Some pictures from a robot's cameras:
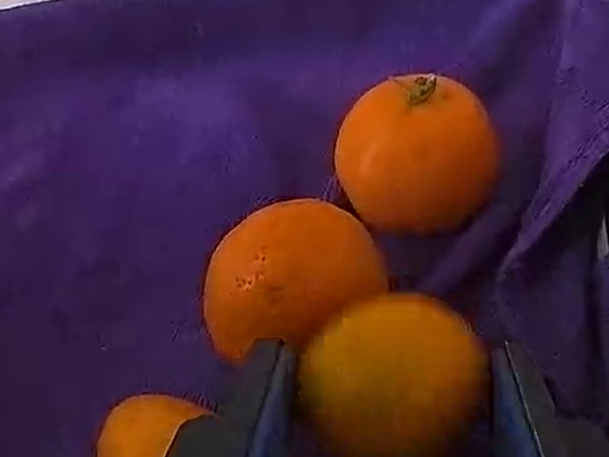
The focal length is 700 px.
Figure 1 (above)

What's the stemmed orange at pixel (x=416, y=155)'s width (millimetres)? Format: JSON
{"answer_mm": 42}
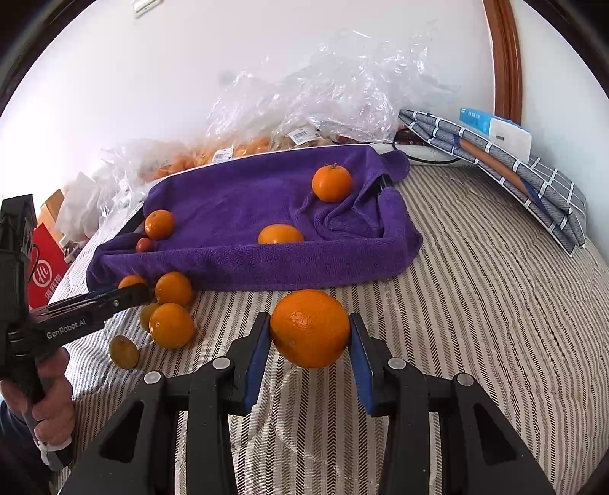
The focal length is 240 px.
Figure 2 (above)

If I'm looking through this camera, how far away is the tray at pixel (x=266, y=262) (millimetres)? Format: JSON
{"answer_mm": 160}
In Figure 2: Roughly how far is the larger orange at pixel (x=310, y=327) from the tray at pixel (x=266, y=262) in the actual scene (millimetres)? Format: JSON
{"answer_mm": 72}
